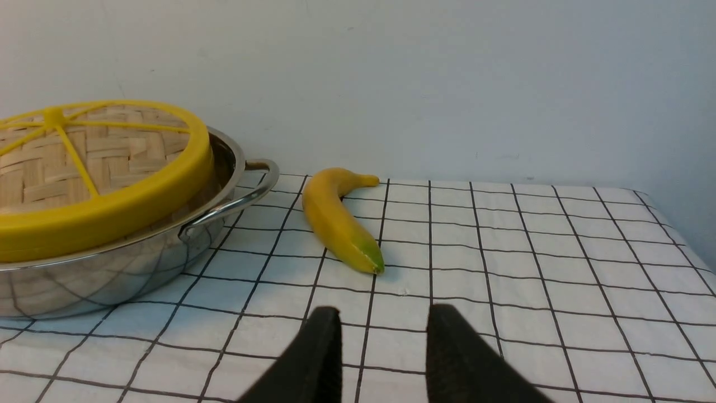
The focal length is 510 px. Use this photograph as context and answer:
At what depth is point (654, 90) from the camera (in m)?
0.534

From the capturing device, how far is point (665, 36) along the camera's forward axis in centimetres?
50.7

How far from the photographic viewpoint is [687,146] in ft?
1.852

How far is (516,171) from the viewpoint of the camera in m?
0.588

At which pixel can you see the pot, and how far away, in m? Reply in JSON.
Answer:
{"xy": [112, 273], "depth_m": 0.346}

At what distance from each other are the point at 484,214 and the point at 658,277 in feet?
0.543

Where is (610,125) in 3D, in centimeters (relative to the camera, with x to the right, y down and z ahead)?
(26.3, -9.3, 55.5)

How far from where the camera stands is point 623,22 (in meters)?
0.503

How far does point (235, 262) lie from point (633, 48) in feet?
1.449

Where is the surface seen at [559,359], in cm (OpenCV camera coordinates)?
(13.3, 10.4, 35.5)

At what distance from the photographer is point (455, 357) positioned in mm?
91

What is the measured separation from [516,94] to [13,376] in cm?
49.8

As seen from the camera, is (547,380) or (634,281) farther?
(634,281)

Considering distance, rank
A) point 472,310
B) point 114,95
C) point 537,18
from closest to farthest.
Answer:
point 472,310, point 537,18, point 114,95

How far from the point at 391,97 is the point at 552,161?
0.198 meters

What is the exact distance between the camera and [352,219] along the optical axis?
452 mm

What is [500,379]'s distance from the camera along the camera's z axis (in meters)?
0.082

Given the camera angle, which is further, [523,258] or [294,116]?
[294,116]
